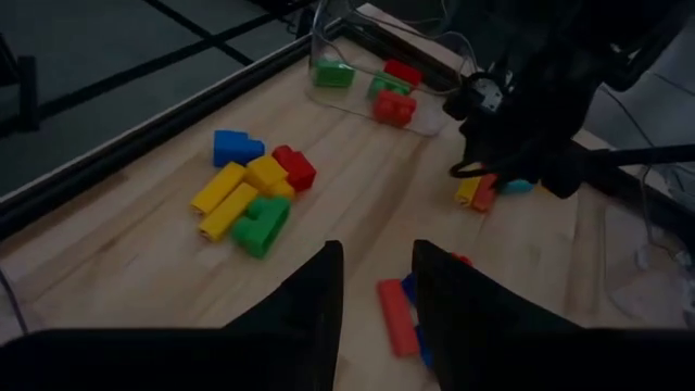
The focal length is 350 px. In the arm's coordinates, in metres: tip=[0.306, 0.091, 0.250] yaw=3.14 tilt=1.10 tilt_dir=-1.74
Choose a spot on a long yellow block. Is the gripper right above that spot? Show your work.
Long yellow block: pixel (469, 186)
Where the gripper would land: below the picture
Error right in the picture ≈ 0.242 m
Error up in the picture ≈ 0.298 m
Picture right, in the arm's axes = (cos(yaw), sin(yaw)) = (cos(3.14), sin(3.14)) = (-1.000, 0.002)
Picture up, in the arm's axes = (-sin(yaw), cos(yaw)) = (-0.002, -1.000)
Move = error right × picture right + error up × picture up = 0.242 × (-1.000, 0.002) + 0.298 × (-0.002, -1.000) = (-0.243, -0.298) m
Target = tip + move = (0.306, 0.091) + (-0.243, -0.298) = (0.063, -0.207) m
Distance to move = √((-0.243)² + (-0.298)²) = 0.385 m
Lined up (within 0.02 m)? 0.385 ≥ 0.02, so no
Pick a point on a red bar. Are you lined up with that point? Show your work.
Red bar: pixel (392, 294)
Where the gripper would land: below the picture
Error right in the picture ≈ 0.109 m
Error up in the picture ≈ 0.113 m
Picture right, in the arm's axes = (cos(yaw), sin(yaw)) = (cos(3.14), sin(3.14)) = (-1.000, 0.002)
Picture up, in the arm's axes = (-sin(yaw), cos(yaw)) = (-0.002, -1.000)
Move = error right × picture right + error up × picture up = 0.109 × (-1.000, 0.002) + 0.113 × (-0.002, -1.000) = (-0.109, -0.113) m
Target = tip + move = (0.306, 0.091) + (-0.109, -0.113) = (0.197, -0.022) m
Distance to move = √((-0.109)² + (-0.113)²) = 0.157 m
Lined up (within 0.02 m)? 0.157 ≥ 0.02, so no
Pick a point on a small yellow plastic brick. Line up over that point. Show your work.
Small yellow plastic brick: pixel (215, 224)
Where the gripper would land: below the picture
Error right in the picture ≈ -0.084 m
Error up in the picture ≈ 0.162 m
Picture right, in the arm's axes = (cos(yaw), sin(yaw)) = (cos(3.14), sin(3.14)) = (-1.000, 0.002)
Picture up, in the arm's axes = (-sin(yaw), cos(yaw)) = (-0.002, -1.000)
Move = error right × picture right + error up × picture up = -0.084 × (-1.000, 0.002) + 0.162 × (-0.002, -1.000) = (0.084, -0.162) m
Target = tip + move = (0.306, 0.091) + (0.084, -0.162) = (0.390, -0.071) m
Distance to move = √(0.084² + (-0.162)²) = 0.182 m
Already lined up (within 0.02 m)? 0.182 ≥ 0.02, so no
